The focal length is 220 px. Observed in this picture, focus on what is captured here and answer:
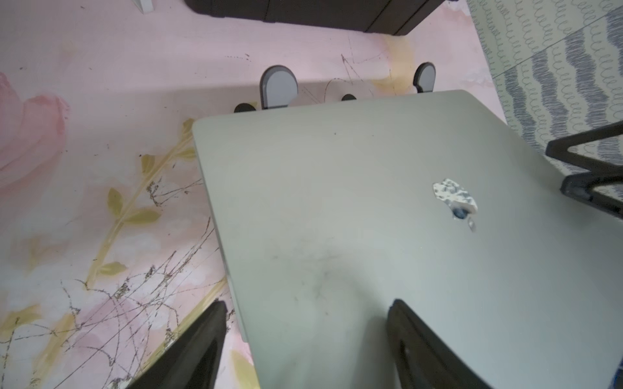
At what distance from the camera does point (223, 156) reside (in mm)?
126

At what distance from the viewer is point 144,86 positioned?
24.0 cm

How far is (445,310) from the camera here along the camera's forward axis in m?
0.110

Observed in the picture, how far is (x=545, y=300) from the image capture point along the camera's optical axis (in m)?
0.129

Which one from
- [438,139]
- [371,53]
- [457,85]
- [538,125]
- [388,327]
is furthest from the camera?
[538,125]

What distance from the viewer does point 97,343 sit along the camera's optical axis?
0.194 m

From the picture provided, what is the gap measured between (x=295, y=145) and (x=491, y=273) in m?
0.139

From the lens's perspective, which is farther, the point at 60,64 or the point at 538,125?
the point at 538,125

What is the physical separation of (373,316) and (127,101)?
0.294 meters

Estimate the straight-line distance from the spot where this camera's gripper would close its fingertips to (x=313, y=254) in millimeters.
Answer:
24

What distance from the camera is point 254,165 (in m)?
0.127

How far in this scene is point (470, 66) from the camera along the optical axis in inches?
20.19

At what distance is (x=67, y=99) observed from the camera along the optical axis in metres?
0.212

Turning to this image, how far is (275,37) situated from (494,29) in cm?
63.3

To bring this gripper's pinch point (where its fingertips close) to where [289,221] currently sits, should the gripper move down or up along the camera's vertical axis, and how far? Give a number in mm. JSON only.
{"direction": "up", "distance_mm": 35}

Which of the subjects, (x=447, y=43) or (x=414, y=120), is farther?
(x=447, y=43)

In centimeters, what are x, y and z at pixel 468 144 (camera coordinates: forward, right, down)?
(19.8, 14.6, -3.9)

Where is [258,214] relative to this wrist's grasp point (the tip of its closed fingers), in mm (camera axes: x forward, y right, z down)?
(17, -25, -39)

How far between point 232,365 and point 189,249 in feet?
0.408

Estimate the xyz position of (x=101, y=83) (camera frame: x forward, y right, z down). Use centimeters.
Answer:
(22.5, -21.3, -10.3)

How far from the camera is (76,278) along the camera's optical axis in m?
0.195

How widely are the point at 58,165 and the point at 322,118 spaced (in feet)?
0.810

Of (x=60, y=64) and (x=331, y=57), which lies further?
(x=331, y=57)

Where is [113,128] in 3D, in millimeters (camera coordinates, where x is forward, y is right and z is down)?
(223, -199, -58)

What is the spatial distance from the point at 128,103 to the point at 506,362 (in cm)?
35.1

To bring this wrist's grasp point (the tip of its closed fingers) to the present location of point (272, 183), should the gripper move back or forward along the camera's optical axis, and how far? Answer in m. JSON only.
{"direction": "forward", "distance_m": 0.029}

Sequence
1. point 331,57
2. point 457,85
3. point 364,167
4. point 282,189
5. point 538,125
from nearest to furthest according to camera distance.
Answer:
point 282,189 → point 364,167 → point 331,57 → point 457,85 → point 538,125
